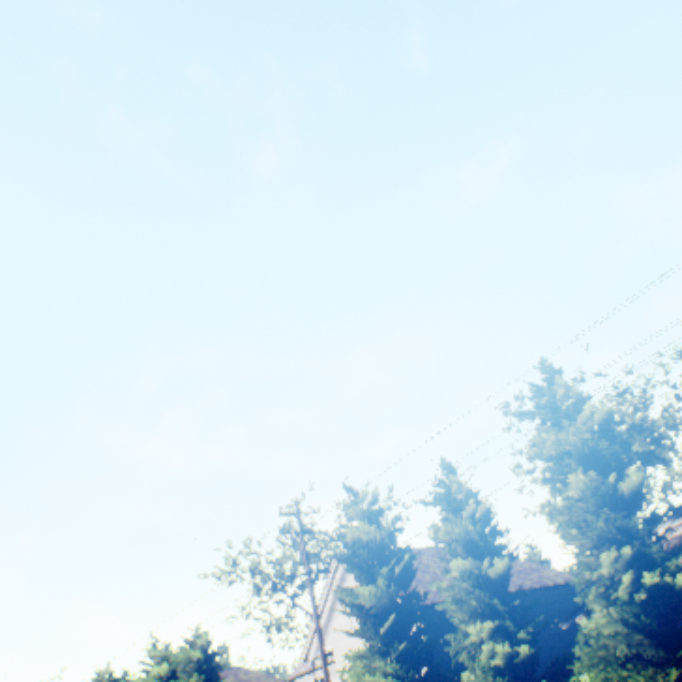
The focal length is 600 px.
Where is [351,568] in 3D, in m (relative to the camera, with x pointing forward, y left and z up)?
(23.71, -0.58, -9.28)

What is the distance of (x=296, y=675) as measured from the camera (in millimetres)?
43596

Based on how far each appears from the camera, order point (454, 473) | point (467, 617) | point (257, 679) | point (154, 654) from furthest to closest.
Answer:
point (257, 679)
point (154, 654)
point (454, 473)
point (467, 617)

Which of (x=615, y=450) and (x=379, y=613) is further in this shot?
(x=379, y=613)

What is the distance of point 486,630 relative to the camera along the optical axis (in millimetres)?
18363

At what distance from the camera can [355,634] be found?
76.0ft

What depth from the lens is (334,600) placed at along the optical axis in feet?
112

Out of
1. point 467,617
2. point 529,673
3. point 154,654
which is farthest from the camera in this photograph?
point 154,654

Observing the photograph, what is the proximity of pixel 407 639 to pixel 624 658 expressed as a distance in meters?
9.81

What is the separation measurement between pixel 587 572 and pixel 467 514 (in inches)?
218

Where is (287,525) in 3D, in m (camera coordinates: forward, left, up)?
(57.36, 4.62, -18.00)

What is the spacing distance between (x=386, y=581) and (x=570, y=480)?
9.94 metres

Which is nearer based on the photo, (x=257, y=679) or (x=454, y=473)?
(x=454, y=473)

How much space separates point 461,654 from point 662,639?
6.49 metres

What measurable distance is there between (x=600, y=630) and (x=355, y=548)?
11.6m

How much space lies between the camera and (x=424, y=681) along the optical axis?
2235 cm

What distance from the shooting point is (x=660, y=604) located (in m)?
14.8

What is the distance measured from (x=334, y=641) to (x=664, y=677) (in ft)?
76.1

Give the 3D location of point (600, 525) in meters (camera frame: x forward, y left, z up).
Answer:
(16.39, -7.63, -5.49)

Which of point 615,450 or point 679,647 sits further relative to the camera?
point 615,450

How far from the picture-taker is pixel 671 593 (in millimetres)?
14087

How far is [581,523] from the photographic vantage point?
17230mm

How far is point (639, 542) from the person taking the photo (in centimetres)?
1556
